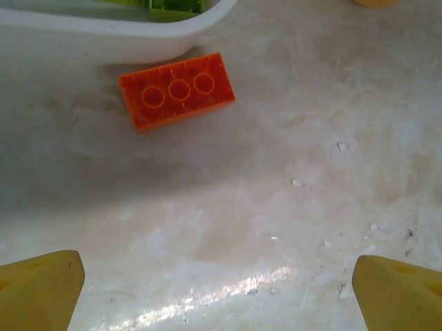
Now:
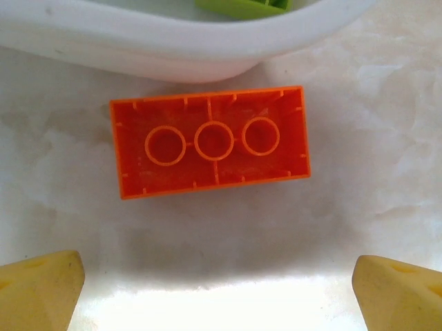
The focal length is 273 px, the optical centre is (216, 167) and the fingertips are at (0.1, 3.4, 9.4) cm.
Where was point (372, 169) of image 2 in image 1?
[274, 98]
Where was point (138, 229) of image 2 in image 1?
[144, 158]
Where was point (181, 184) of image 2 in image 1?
[167, 116]
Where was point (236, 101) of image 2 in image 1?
[186, 66]
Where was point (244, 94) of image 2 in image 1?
[189, 62]
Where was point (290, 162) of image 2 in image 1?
[223, 95]
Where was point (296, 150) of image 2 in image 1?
[225, 87]
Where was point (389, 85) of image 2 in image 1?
[272, 47]
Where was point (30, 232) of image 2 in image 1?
[77, 173]
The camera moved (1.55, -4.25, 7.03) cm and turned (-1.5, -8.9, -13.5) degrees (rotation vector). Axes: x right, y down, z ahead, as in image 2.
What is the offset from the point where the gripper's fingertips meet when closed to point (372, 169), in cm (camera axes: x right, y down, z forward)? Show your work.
Same point in image 1: (274, 98)
Lens distortion: small
Corrected for the turn = (274, 98) rotated by (1.5, 8.9, 13.5) degrees = (337, 108)
Shift in y = 108 - 169 = -61 px
Pixels from centre = 108 - 167 = -59 px
Depth = (focal length × move down - pixels from centre × move ahead) / shift = (273 × (-4.25) - (-59) × 7.03) / (-61) = (-1160.25 - (-414.77)) / (-61) = -745.48 / (-61) = 12.2 cm
Right of the camera = (x - centre x) × depth / focal length = (372 - 216) × 12.2 / 273 = 7.0 cm
Down from the camera = (y - centre y) × depth / focal length = (169 - 167) × 12.2 / 273 = 0.1 cm
From the fingertips = (right, down, depth) - fingertips = (7.0, 0.1, 12.2) - (0.1, 3.4, 9.4) = (6.9, -3.3, 2.8) cm
Would closing now pinch that exact spot? no
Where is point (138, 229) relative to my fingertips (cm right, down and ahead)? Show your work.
Same point in image 1: (144, 158)
Lens distortion: small
Corrected for the turn = (144, 158) rotated by (1.5, 8.9, 13.5) degrees = (192, 140)
Shift in y = 140 - 229 = -89 px
Pixels from centre = 140 - 167 = -27 px
Depth = (focal length × move down - pixels from centre × move ahead) / shift = (273 × (-4.25) - (-27) × 7.03) / (-89) = (-1160.25 - (-189.81)) / (-89) = -970.44 / (-89) = 10.9 cm
Right of the camera = (x - centre x) × depth / focal length = (138 - 216) × 10.9 / 273 = -3.1 cm
Down from the camera = (y - centre y) × depth / focal length = (229 - 167) × 10.9 / 273 = 2.5 cm
From the fingertips = (right, down, depth) - fingertips = (-3.1, 2.5, 10.9) - (0.1, 3.4, 9.4) = (-3.2, -0.9, 1.5) cm
Would closing now pinch that exact spot? no
